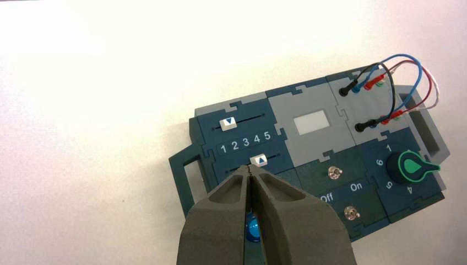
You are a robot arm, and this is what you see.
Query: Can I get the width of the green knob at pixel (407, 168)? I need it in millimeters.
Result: about 43 mm
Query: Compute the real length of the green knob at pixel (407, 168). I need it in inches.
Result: about 2.8 in
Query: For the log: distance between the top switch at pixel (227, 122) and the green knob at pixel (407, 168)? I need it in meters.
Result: about 0.252 m
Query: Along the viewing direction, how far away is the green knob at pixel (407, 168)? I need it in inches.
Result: about 12.6 in
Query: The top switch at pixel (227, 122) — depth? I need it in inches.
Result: about 12.0 in
